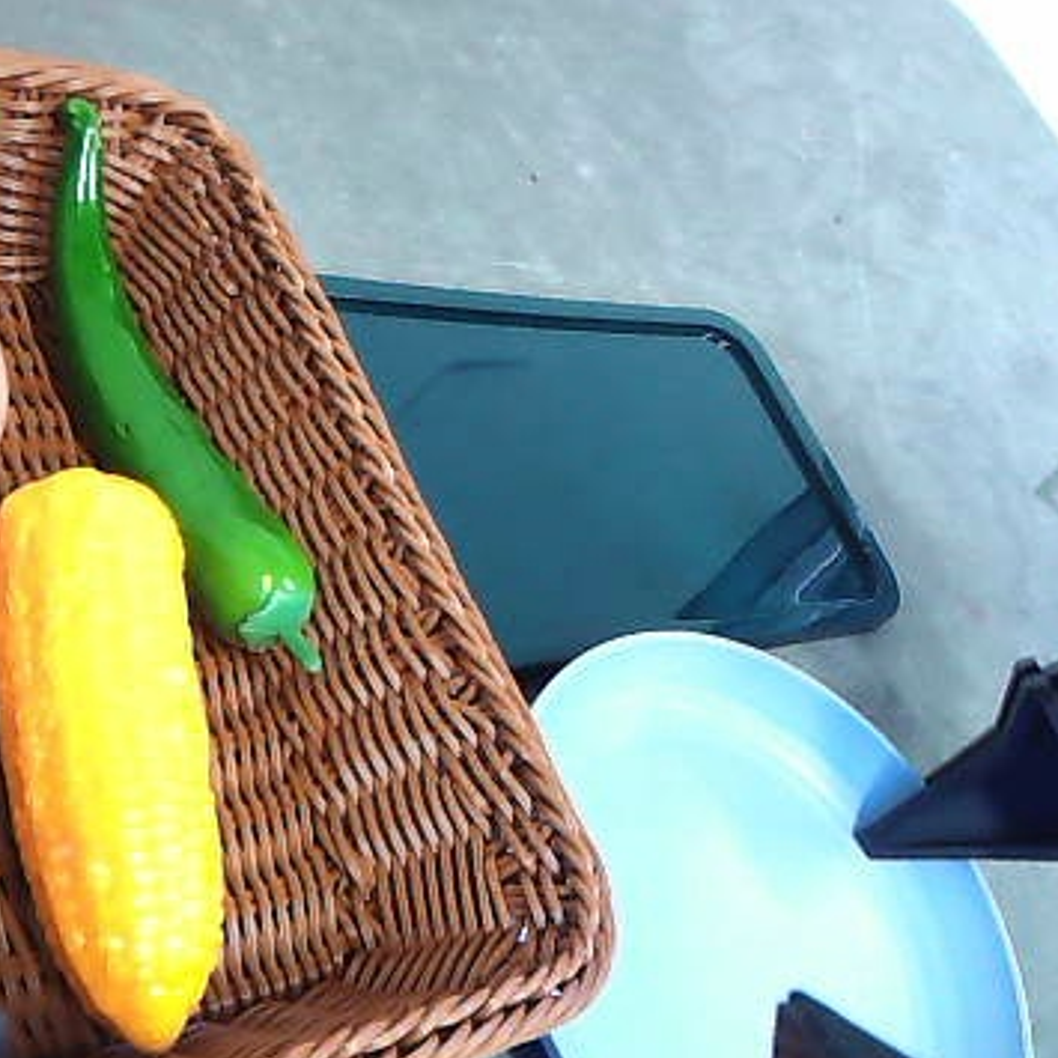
the corn @ (x=84, y=591) tip-to-tip length:
13 cm
width of the corn @ (x=84, y=591) in scene:
4 cm
distance from camera to the brown wicker basket @ (x=415, y=880):
35 cm
